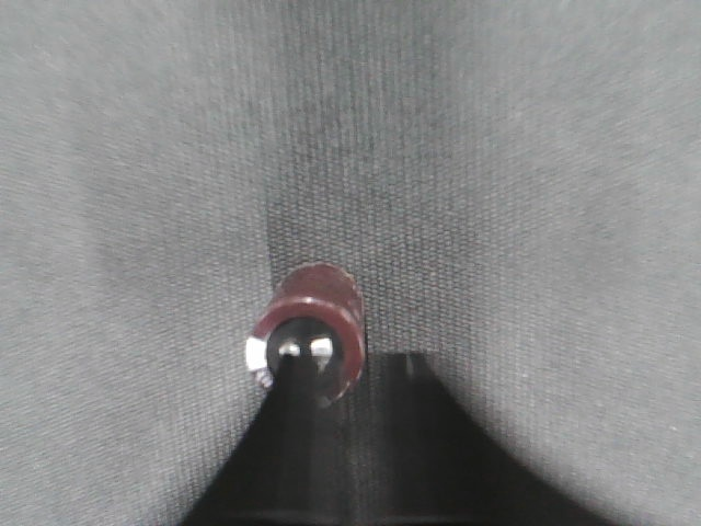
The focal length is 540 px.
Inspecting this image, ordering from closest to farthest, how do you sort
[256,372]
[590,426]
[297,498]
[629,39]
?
[297,498]
[256,372]
[629,39]
[590,426]

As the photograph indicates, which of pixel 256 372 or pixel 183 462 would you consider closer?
pixel 256 372

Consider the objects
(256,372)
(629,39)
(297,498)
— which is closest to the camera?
(297,498)

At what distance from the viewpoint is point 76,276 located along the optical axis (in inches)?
6.77

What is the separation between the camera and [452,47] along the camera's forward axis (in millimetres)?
155

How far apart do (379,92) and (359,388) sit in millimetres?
83

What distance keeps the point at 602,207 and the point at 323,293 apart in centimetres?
9.3

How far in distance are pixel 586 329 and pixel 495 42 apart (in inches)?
3.54

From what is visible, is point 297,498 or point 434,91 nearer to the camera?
point 297,498

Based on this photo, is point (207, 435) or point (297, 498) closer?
point (297, 498)

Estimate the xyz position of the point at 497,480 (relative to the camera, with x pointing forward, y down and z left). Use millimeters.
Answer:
(74, 32, -20)

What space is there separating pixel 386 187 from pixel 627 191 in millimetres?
70

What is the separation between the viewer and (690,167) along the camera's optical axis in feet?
0.51

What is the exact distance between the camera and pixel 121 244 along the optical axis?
0.556 feet

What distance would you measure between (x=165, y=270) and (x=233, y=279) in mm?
21

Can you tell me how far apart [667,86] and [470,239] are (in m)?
0.07

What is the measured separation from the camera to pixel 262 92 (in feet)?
0.52

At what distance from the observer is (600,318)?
0.546 feet

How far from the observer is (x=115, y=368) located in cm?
17.7

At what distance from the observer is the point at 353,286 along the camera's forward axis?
0.523 ft

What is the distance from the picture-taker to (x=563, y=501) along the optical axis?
68mm

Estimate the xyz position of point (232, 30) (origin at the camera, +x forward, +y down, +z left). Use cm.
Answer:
(15.7, -6.2, 3.3)

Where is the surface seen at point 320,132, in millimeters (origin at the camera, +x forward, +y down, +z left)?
(160, -34, 9)
